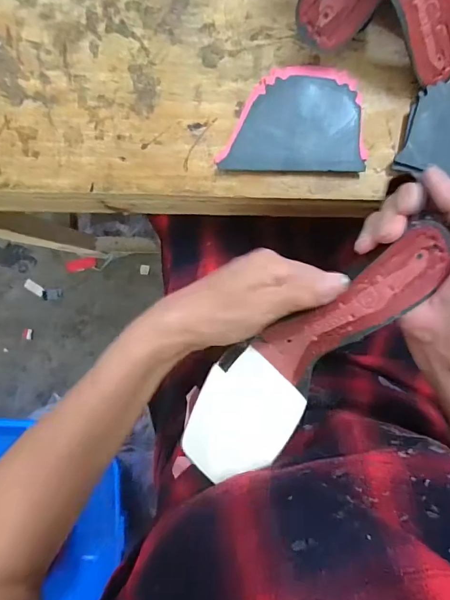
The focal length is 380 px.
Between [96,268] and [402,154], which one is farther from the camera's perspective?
[96,268]

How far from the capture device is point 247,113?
0.346m

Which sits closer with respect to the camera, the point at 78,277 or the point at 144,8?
the point at 144,8

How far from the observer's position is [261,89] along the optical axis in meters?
0.345

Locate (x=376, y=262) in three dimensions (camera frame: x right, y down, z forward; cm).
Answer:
(10.3, -2.5, 25.0)

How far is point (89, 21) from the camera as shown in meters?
0.366

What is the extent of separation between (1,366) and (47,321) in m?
0.175

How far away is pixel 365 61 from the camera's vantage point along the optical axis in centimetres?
34.9

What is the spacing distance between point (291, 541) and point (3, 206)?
0.381 metres

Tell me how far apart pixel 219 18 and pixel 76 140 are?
6.77 inches

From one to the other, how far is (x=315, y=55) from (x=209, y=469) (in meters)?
0.368

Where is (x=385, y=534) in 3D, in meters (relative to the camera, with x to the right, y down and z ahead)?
(0.068, 0.099, 0.155)

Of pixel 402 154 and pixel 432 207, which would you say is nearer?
pixel 432 207

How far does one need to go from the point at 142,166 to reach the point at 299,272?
0.650 feet

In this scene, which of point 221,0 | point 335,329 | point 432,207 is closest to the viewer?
point 432,207

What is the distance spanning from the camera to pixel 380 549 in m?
0.153

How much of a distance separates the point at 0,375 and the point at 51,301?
0.249 m

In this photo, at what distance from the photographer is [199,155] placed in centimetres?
35.9

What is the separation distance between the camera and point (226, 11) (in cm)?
35.4

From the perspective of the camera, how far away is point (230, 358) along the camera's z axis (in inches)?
11.34

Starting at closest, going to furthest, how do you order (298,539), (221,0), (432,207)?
(298,539)
(432,207)
(221,0)

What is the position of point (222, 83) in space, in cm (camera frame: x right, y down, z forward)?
(-0.1, -20.0, 35.6)

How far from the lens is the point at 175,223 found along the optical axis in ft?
1.547
